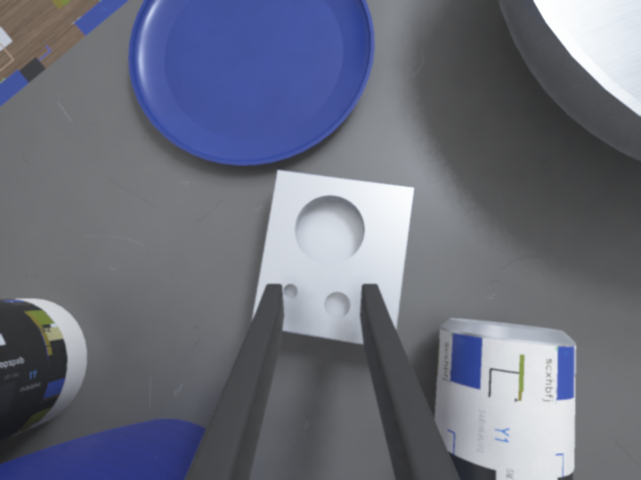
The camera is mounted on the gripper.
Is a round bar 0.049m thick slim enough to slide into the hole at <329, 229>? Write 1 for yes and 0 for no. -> 0
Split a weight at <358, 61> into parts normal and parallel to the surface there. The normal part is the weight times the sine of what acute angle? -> 67 deg
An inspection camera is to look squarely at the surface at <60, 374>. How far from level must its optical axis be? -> 0 deg
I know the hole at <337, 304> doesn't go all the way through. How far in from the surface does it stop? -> 0.006m
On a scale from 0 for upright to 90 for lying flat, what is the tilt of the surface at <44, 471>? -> 3 deg
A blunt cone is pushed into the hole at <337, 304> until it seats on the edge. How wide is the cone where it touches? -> 0.012m
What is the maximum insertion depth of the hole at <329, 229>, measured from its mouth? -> 0.013m
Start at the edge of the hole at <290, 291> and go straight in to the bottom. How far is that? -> 0.005m
